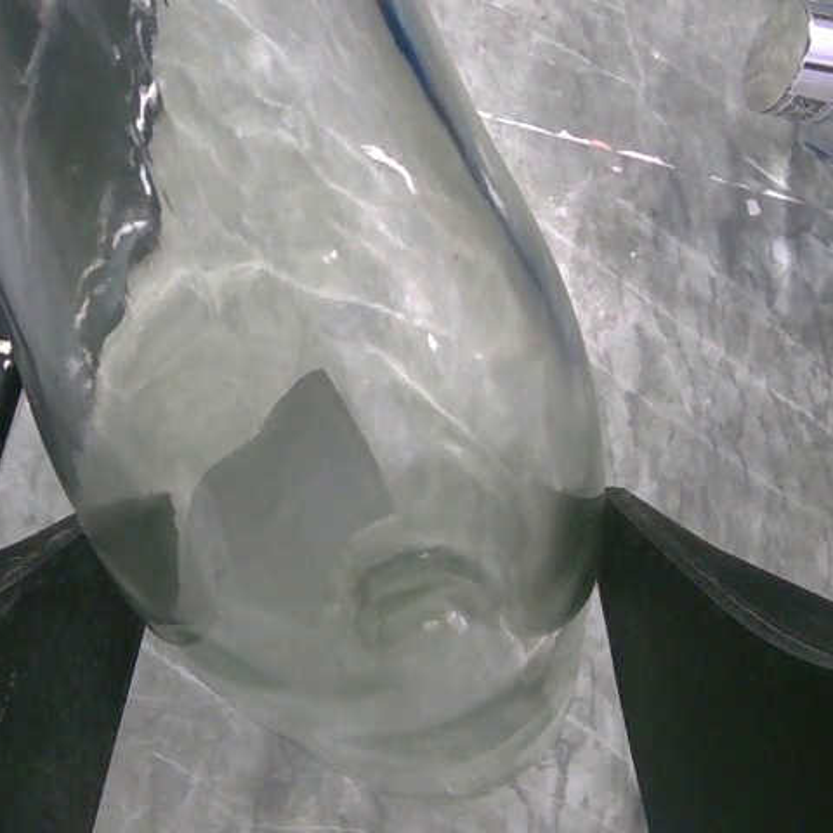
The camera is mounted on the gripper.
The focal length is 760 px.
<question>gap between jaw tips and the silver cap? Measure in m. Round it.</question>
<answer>The gap is 0.20 metres.</answer>
